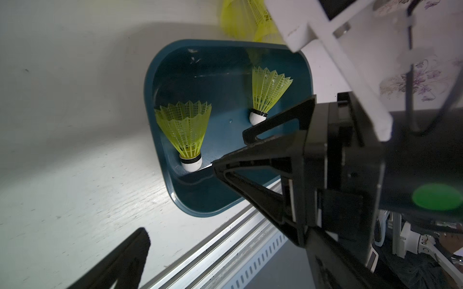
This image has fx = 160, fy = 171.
need the TCP aimed at the corner shuttlecock seen at (184, 135), camera frame up or down? -> Up.
How far do the fingertips need to slide left or right to match up with the corner shuttlecock seen at (184, 135)? -> Left by 4.7 cm.
Along the approach vector, what's the offset from the TCP to the corner shuttlecock seen at (184, 135)? -> 9.4 cm.
